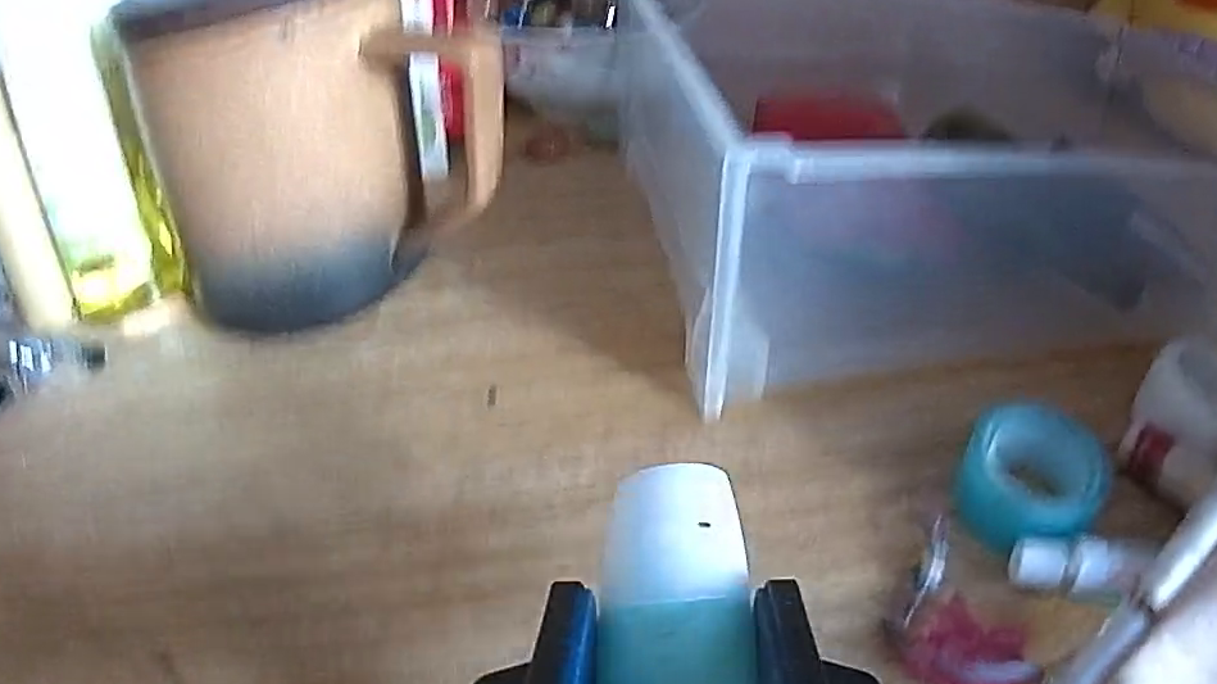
**The white cap at (675, 531) — how wide is it in reality, in cm?**
Just about 2 cm.

**distance camera the white cap at (675, 531)
I need it in cm.**
It's about 12 cm away.

